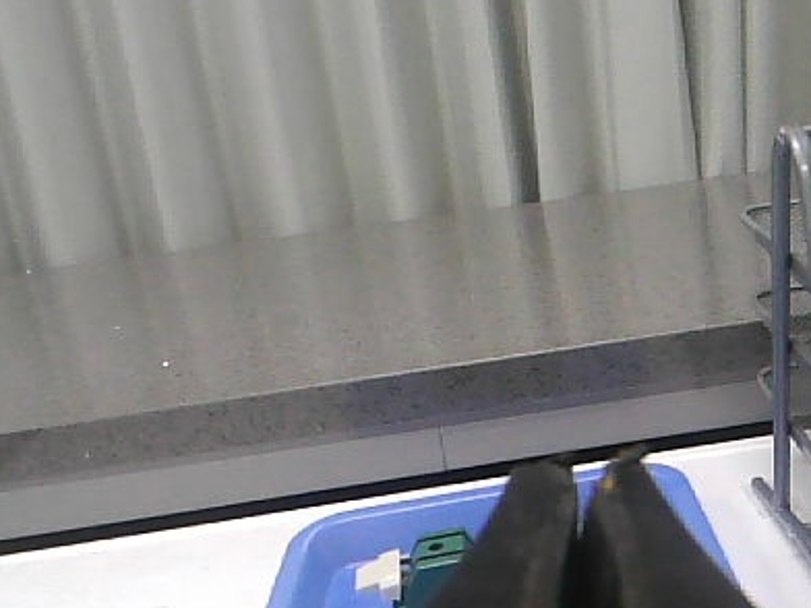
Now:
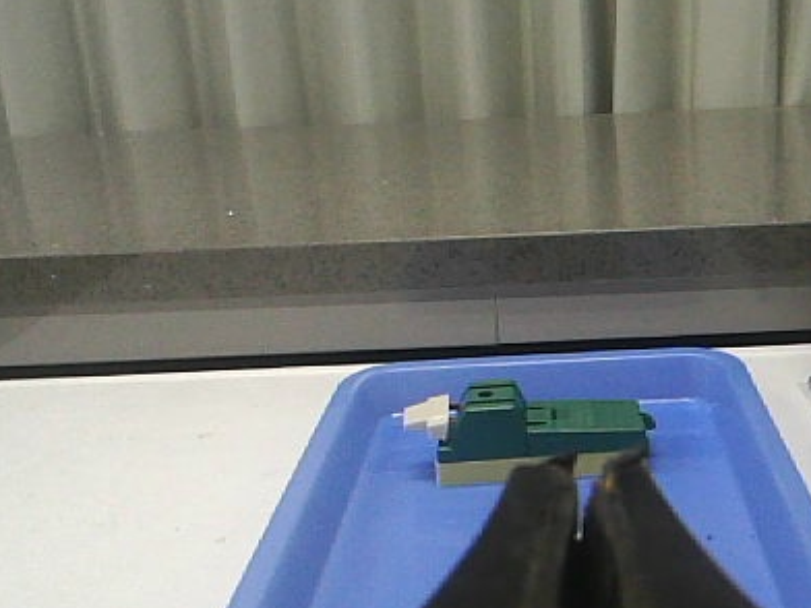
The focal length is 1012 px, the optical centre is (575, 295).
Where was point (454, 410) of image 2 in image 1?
[405, 565]
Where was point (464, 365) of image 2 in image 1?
[413, 505]
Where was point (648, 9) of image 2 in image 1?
[565, 99]
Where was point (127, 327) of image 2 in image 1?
[70, 497]
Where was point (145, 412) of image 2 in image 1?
[96, 587]
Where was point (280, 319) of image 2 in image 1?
[225, 471]
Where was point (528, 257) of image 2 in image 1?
[468, 385]
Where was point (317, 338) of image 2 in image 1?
[264, 485]
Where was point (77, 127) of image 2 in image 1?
[3, 266]
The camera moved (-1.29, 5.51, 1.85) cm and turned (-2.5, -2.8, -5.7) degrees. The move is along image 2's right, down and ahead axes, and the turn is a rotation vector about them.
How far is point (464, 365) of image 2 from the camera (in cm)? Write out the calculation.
In image 1: (413, 505)
Lens distortion: small
Corrected for the turn = (413, 505) rotated by (2.5, 2.8, 5.7) degrees = (447, 444)
Parallax in y = 444 - 365 = 79 px
Pixels from centre = 444 - 295 = 149 px
Depth = (focal length * move down - pixels from centre * move ahead) / parallax = (1012 * 5.51 - 149 * 1.85) / 79 = (5576.12 - 275.65) / 79 = 5300.47 / 79 = 67.1 cm
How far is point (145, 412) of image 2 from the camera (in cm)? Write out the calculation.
In image 1: (96, 587)
Lens distortion: small
Corrected for the turn = (96, 587) rotated by (2.5, 2.8, 5.7) degrees = (136, 489)
Parallax in y = 489 - 412 = 77 px
Pixels from centre = 489 - 295 = 194 px
Depth = (focal length * move down - pixels from centre * move ahead) / parallax = (1012 * 5.51 - 194 * 1.85) / 77 = (5576.12 - 358.9) / 77 = 5217.22 / 77 = 67.8 cm
